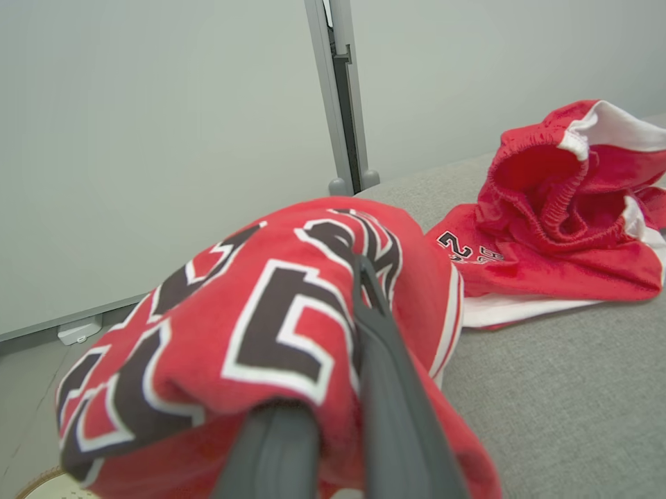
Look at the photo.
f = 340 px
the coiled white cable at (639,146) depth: no coiled white cable in this image
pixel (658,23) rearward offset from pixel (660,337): 47.7 cm
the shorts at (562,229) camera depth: 25.5 cm
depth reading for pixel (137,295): 81.4 cm
